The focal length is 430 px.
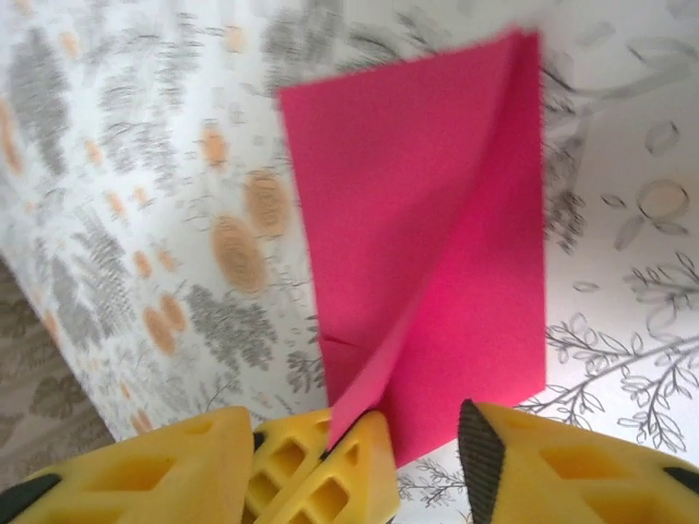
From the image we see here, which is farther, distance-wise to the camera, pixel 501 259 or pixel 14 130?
pixel 14 130

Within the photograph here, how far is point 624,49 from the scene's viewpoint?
8.9cm

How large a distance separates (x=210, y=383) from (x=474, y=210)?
239 mm

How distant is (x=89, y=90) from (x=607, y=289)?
0.920 ft

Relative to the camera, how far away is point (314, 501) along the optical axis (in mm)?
134

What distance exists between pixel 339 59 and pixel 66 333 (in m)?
0.54

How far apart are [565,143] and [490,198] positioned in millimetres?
23

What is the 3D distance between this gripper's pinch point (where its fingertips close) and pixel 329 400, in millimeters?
114

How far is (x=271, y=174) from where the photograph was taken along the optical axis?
6.84 inches

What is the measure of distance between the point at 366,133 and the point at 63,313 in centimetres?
49.9

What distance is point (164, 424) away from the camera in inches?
15.73

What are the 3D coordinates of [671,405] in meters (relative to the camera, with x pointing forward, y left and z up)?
(0.110, -0.083, -0.037)

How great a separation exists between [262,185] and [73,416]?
0.64 metres

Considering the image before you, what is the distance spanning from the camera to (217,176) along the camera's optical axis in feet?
0.65

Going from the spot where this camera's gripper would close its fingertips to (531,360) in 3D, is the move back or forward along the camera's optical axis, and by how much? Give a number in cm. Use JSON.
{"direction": "forward", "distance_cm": 3.7}

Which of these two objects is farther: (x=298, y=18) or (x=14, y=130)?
(x=14, y=130)

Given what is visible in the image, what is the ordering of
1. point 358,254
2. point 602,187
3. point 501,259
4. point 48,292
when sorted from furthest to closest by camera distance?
point 48,292 > point 358,254 > point 501,259 > point 602,187

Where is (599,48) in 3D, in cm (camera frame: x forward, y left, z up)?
(9.2, -5.4, 4.6)

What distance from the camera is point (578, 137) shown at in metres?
0.10

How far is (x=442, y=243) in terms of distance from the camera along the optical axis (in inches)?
5.16

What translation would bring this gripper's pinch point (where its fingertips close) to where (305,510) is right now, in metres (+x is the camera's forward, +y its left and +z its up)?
(0.039, 0.016, -0.042)

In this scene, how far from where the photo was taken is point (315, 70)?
14.1 cm

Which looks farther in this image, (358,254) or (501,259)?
(358,254)

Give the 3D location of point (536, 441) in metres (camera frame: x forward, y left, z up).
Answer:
(0.071, -0.031, -0.030)

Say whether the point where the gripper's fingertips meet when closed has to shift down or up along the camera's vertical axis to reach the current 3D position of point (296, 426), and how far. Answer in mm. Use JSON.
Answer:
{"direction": "down", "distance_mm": 21}

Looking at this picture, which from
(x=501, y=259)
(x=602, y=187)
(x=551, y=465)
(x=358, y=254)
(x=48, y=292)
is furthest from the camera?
(x=48, y=292)

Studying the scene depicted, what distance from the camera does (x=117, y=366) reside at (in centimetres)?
42.6
